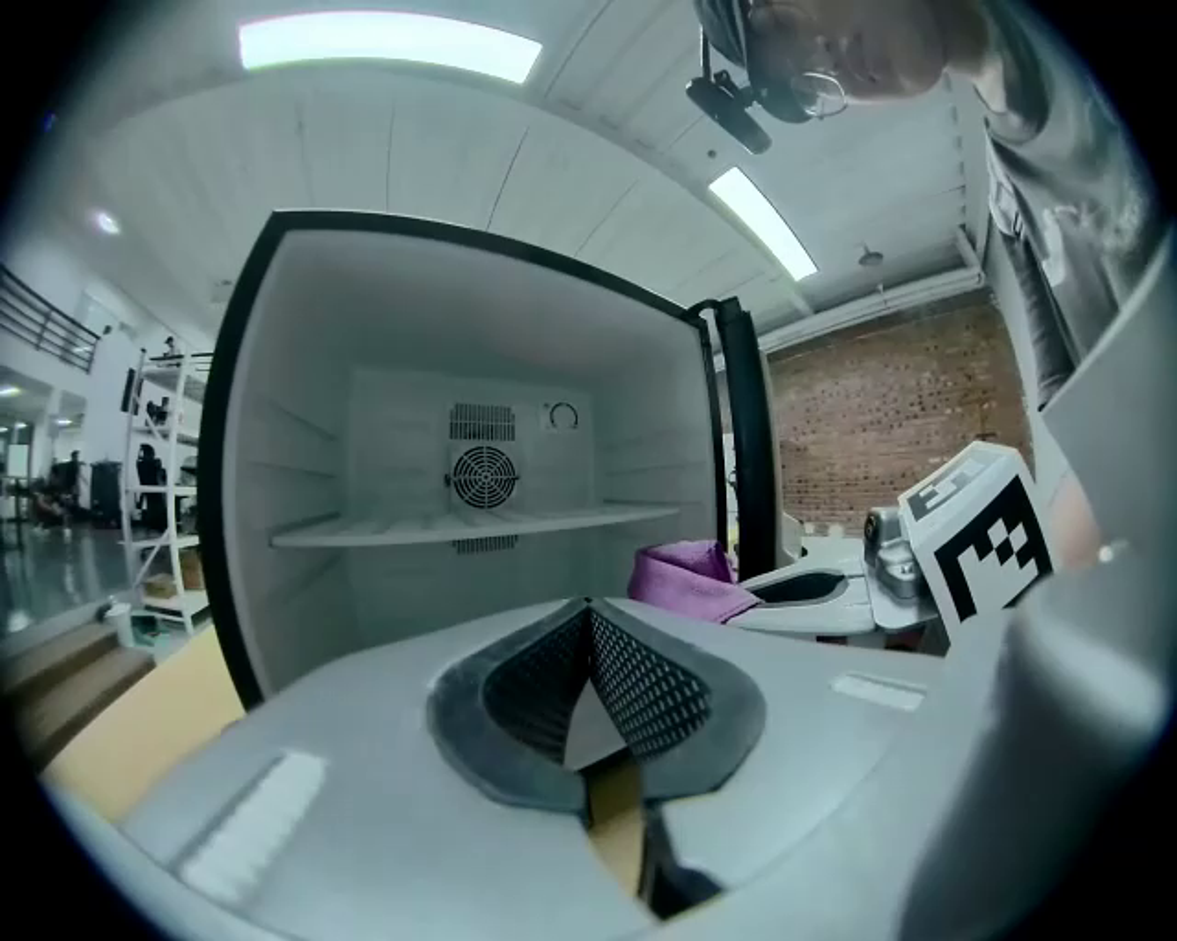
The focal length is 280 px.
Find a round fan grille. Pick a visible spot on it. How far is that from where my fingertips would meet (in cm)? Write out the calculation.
Where the fingertips would meet: at (606, 593), depth ≈ 11.0 cm
Round fan grille: at (480, 478), depth ≈ 34.6 cm
Ahead = object depth - fingertip depth = 34.6 - 11.0 = 23.6 cm
Right of the fingertips ≈ -14.6 cm
Down from the fingertips ≈ -3.6 cm
Straight-line distance = √(ahead² + right² + down²) = √(23.6² + (-14.6)² + (-3.6)²) = 28.0 cm
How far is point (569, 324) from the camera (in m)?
0.255
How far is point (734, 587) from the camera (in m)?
0.148
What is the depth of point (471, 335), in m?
0.257
